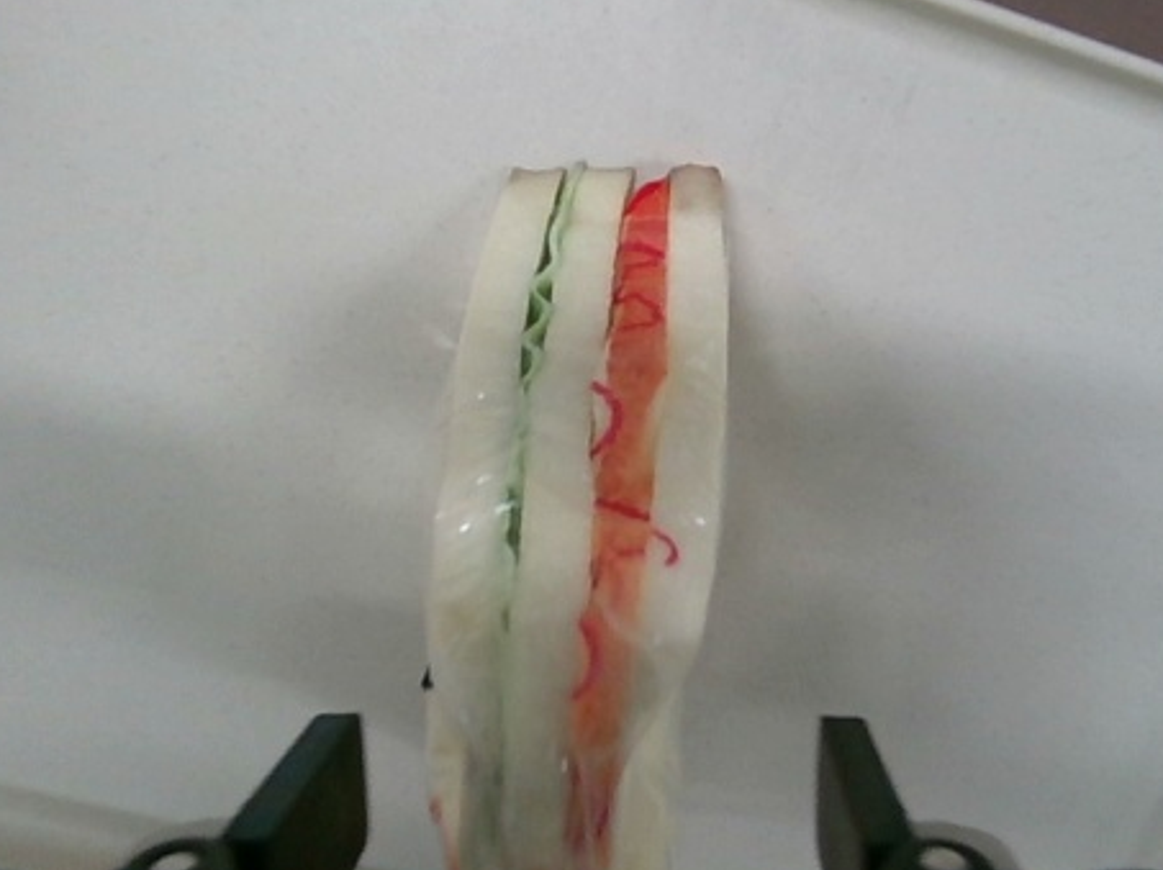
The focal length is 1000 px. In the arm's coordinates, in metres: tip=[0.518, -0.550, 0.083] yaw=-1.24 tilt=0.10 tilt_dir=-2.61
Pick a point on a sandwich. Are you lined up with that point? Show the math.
Sandwich: at (589, 519)
Where the gripper would land: (598, 747)
Offset right in the image ≈ -0.002 m
Offset up in the image ≈ 0.034 m
Image right, in the arm's axes = (cos(yaw), sin(yaw)) = (cos(-1.24), sin(-1.24)) = (0.325, -0.946)
Image up, in the arm's axes = (-sin(yaw), cos(yaw)) = (0.946, 0.325)
Move = offset right · image right + offset up · image up = -0.002 · (0.325, -0.946) + 0.034 · (0.946, 0.325) = (0.032, 0.013) m
Target = tip + move = (0.518, -0.550) + (0.032, 0.013) = (0.550, -0.537) m
Distance to move = √(0.032² + 0.013²) = 0.035 m
Lined up (within 0.02 m)? 0.035 ≥ 0.02, so no
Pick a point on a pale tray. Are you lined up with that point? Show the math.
Pale tray: at (1076, 314)
Where the gripper would land: (598, 747)
Offset right in the image ≈ 0.108 m
Offset up in the image ≈ 0.058 m
Image right, in the arm's axes = (cos(yaw), sin(yaw)) = (cos(-1.24), sin(-1.24)) = (0.325, -0.946)
Image up, in the arm's axes = (-sin(yaw), cos(yaw)) = (0.946, 0.325)
Move = offset right · image right + offset up · image up = 0.108 · (0.325, -0.946) + 0.058 · (0.946, 0.325) = (0.090, -0.083) m
Target = tip + move = (0.518, -0.550) + (0.090, -0.083) = (0.608, -0.633) m
Distance to move = √(0.090² + (-0.083)²) = 0.122 m
Lined up (within 0.02 m)? 0.122 ≥ 0.02, so no
